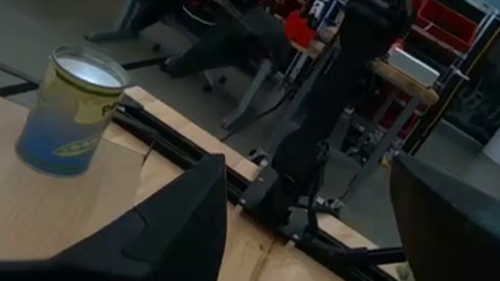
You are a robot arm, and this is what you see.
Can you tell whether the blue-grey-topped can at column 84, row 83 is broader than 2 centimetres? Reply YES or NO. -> YES
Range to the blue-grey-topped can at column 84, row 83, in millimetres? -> 379 millimetres
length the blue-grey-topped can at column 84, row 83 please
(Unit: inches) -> 4.5 inches
